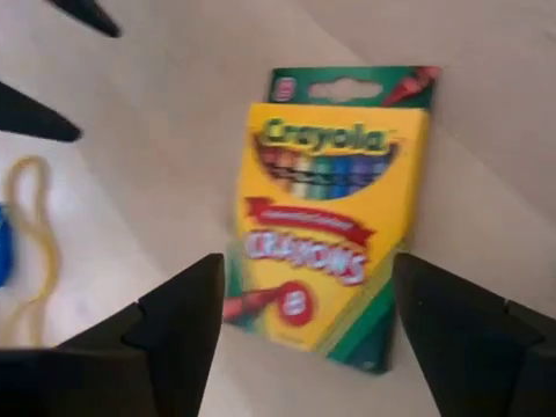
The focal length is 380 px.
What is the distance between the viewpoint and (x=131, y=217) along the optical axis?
0.209m

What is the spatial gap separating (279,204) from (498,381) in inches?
4.01

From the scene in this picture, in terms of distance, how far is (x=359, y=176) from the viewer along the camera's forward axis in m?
0.139

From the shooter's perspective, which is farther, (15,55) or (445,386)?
(15,55)

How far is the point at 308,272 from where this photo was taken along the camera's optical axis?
0.484 ft

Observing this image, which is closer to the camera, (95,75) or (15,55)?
(95,75)

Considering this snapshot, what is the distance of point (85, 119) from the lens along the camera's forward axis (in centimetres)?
22.8

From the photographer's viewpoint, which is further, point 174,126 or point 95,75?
point 95,75

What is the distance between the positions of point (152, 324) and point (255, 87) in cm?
13.3

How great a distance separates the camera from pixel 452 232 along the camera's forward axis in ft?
0.444

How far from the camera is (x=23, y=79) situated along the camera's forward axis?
25.9cm

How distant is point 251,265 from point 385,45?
0.340 ft

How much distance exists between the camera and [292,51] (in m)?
0.165

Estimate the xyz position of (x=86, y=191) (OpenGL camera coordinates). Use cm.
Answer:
(-11.6, 1.0, -22.7)

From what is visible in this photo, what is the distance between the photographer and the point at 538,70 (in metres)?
0.124

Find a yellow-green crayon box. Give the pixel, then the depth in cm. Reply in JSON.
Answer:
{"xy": [326, 197], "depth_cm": 14.5}

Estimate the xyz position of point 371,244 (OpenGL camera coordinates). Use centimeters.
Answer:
(3.4, -1.3, -13.7)

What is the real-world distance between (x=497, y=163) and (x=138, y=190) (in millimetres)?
171
